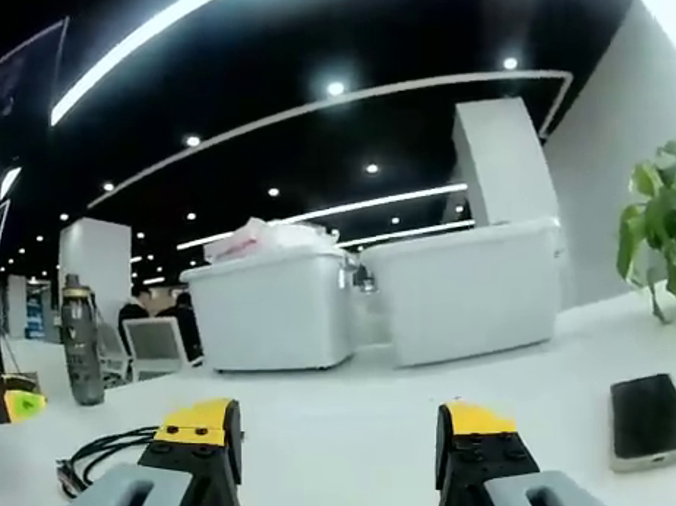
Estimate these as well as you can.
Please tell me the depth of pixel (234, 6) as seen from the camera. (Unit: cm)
Around 161.1 centimeters.
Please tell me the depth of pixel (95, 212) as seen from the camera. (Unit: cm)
Around 399.7 centimeters.
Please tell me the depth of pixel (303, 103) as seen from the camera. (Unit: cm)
Around 283.3 centimeters.
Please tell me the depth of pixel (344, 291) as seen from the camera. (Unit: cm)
Around 73.9 centimeters.
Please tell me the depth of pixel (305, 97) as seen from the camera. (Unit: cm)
Around 274.9 centimeters.
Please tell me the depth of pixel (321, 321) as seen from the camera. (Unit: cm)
Around 65.1 centimeters.
